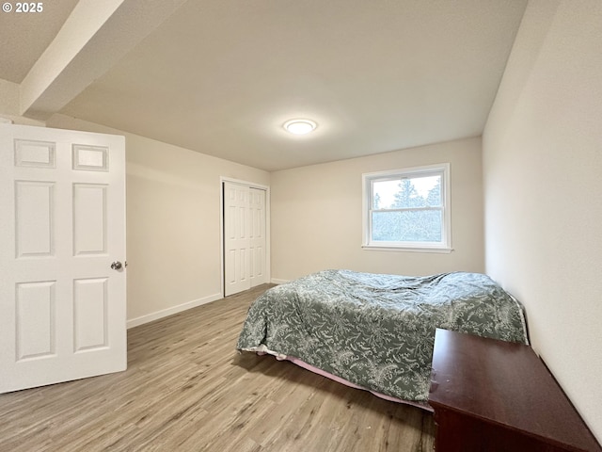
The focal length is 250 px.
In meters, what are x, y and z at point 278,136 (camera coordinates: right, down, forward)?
(-0.28, -1.15, 3.15)

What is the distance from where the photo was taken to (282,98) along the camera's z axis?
2223 millimetres

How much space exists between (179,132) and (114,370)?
2.54 meters

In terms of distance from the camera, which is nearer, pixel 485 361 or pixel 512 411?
pixel 512 411

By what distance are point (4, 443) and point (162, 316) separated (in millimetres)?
1935

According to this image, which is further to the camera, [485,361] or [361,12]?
[361,12]

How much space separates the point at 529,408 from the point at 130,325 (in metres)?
3.61

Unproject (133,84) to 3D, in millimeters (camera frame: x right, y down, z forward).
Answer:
(-1354, -1141, 1986)

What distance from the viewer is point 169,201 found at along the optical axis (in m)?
3.46

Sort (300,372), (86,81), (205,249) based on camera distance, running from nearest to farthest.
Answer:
(86,81) < (300,372) < (205,249)

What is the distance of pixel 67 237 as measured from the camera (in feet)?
6.48

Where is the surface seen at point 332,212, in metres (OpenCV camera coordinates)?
(0.57, -0.25, 4.44)

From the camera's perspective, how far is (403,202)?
12.6 feet

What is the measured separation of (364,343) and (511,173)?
1.59 metres

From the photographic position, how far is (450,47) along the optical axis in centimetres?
161

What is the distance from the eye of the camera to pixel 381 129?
296 centimetres

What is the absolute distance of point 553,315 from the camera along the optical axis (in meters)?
1.05

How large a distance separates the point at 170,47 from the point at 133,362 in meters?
2.56

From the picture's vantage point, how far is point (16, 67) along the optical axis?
1.83 m

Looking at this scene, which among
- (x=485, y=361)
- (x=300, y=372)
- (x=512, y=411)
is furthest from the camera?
(x=300, y=372)

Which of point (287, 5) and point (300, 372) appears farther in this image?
point (300, 372)

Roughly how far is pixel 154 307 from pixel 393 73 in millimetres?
3723

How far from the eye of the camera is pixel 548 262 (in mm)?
1094
